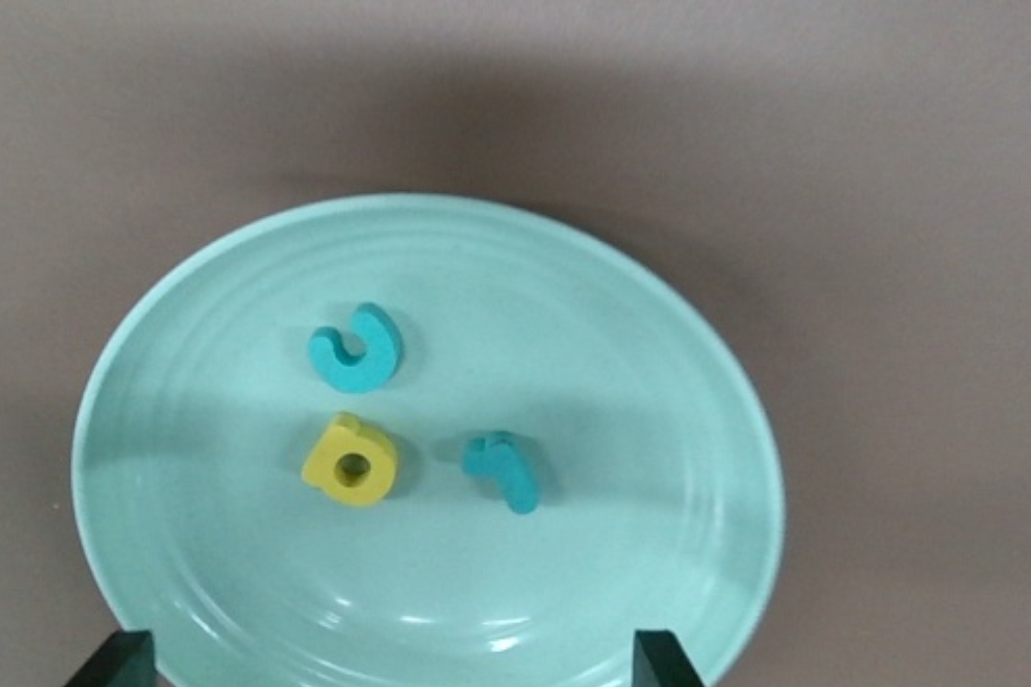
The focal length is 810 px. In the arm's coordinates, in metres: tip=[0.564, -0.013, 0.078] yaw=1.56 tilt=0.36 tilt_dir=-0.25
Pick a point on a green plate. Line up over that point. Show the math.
Green plate: pixel (430, 635)
Going straight down, the gripper lands at: (435, 438)
Offset right in the image: about -0.004 m
Offset up in the image: about -0.074 m
Image right, in the arm's axes = (cos(yaw), sin(yaw)) = (cos(1.56), sin(1.56)) = (0.011, 1.000)
Image up, in the arm's axes = (-sin(yaw), cos(yaw)) = (-1.000, 0.011)
Move = offset right * image right + offset up * image up = -0.004 * (0.011, 1.000) + (-0.074) * (-1.000, 0.011) = (0.074, -0.005) m
Goal = tip + move = (0.564, -0.013) + (0.074, -0.005) = (0.638, -0.018) m
Length of the move = sqrt(0.074^2 + (-0.005)^2) = 0.074 m
Lined up already (within 0.02 m)? 0.074 >= 0.02, so no
